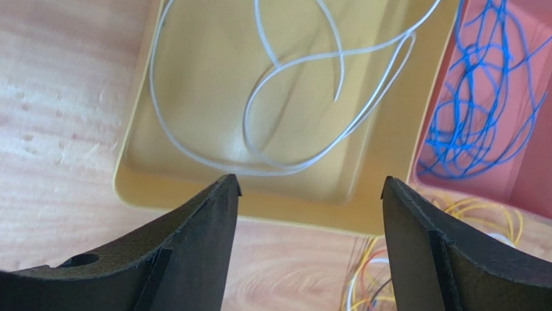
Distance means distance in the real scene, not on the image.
> Could you work out the distance between the spot at (292, 59) and the spot at (301, 52)? No need to be exact.
0.01 meters
> Give me the depth of the yellow tray at (208, 106).
[A] 0.39 meters
[B] 0.27 meters
[B] 0.27 meters
> Say the depth of the spot at (539, 188).
[A] 0.37 meters
[B] 0.59 meters
[A] 0.37 meters
